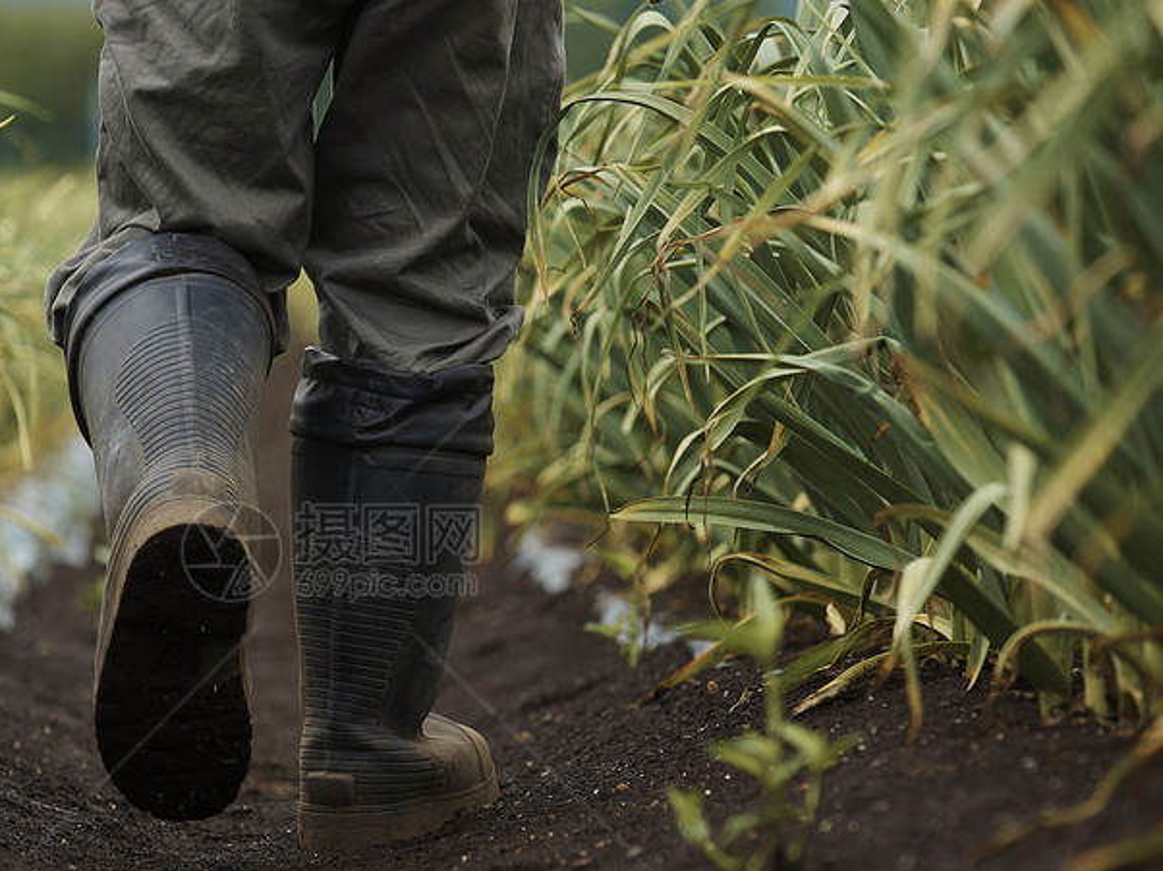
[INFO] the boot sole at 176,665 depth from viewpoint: 1.58 metres
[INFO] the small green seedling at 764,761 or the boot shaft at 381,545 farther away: the boot shaft
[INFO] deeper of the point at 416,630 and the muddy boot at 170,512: the point at 416,630
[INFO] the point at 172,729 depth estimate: 1.61 metres
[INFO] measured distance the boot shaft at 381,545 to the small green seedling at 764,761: 0.42 metres
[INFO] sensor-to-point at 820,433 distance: 1.62 metres
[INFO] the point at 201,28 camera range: 1.63 metres
